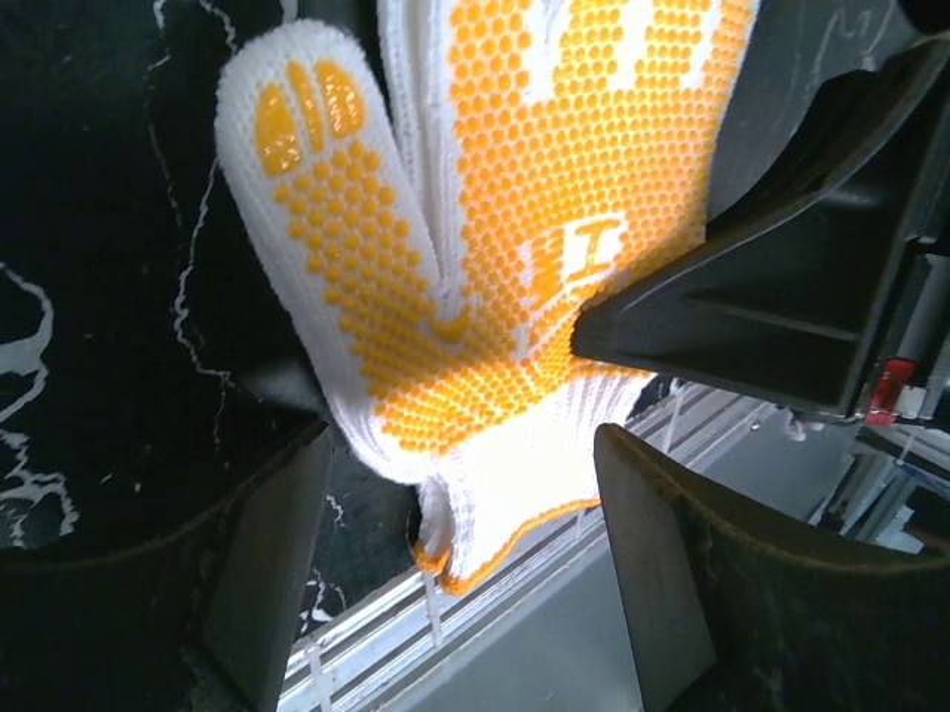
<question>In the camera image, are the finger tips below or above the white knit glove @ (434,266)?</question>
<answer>below</answer>
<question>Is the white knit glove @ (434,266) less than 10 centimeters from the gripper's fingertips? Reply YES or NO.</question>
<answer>YES</answer>
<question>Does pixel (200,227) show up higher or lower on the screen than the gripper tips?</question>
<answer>higher</answer>
